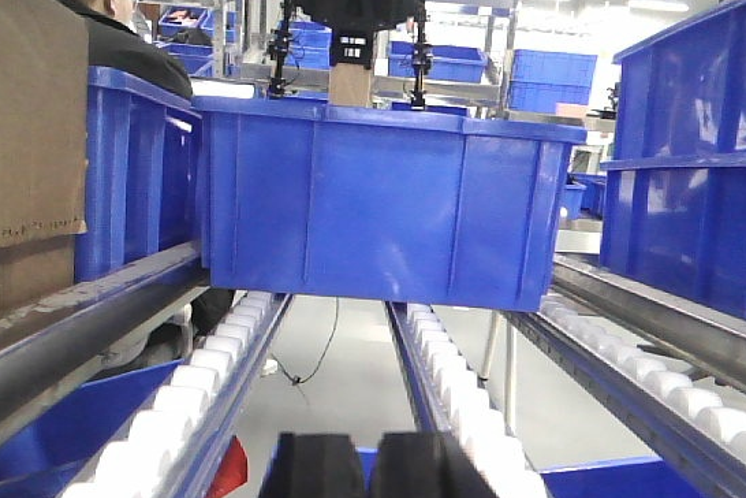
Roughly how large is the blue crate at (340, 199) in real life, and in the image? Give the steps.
Physical size: about 33.1 cm
Endpoints: (198, 185), (556, 221)
Size in pixels = sqrt((556 - 198)^2 + (221 - 185)^2) = 360 px
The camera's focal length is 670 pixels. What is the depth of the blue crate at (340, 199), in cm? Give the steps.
Depth = focal length * physical size / size in pixels = 670 * 33.1 / 360 = 61.6 cm
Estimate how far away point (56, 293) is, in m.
0.46
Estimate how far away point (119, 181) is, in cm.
54.4
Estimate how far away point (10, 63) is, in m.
0.38
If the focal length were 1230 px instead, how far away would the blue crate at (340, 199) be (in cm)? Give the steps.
Depth = focal length * physical size / size in pixels = 1230 * 33.1 / 360 = 113.1 cm
